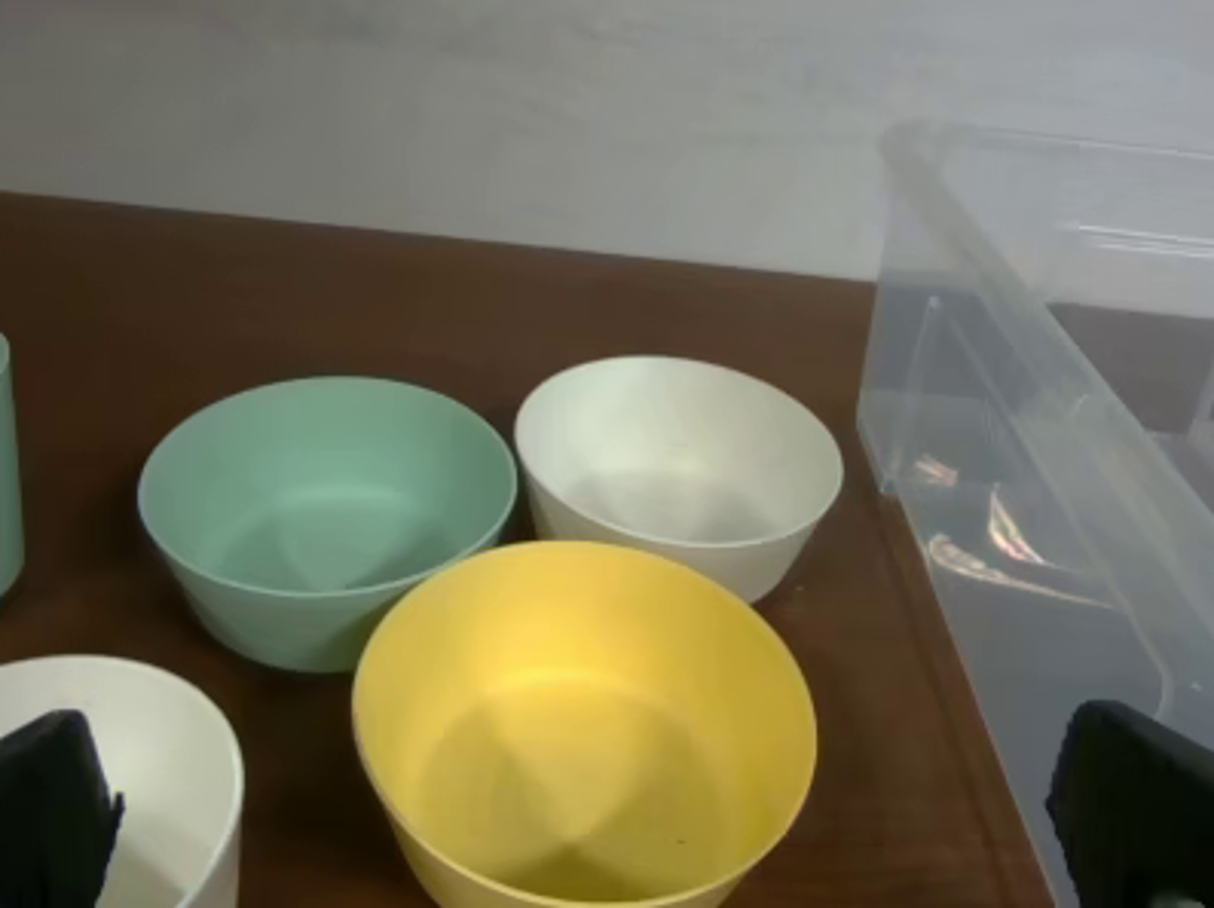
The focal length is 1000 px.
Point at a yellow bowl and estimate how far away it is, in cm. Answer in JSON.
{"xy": [579, 692], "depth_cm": 30.7}
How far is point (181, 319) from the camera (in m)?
0.501
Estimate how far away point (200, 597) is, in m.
0.296
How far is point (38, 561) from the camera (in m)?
0.345
